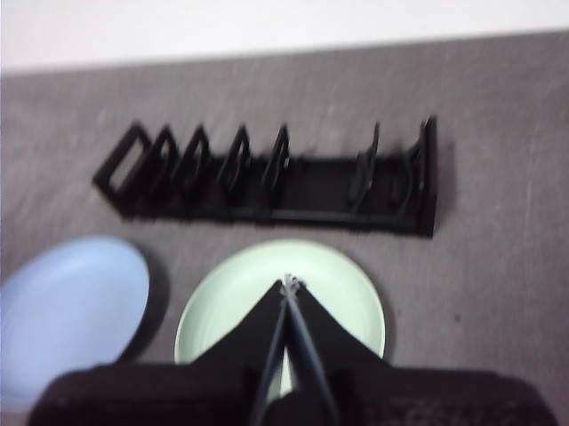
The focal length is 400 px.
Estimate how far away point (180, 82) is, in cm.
76.4
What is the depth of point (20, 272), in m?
0.486
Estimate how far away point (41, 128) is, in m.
0.745
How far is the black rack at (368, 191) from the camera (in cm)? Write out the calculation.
Actual span ≈ 40.1 cm
Edge pixels: (94, 177), (436, 177)
Span in pixels = 436 − 94 = 342 px
Depth = focal length × actual span ÷ span in pixels = 400 × 40.1 ÷ 342 = 46.9 cm
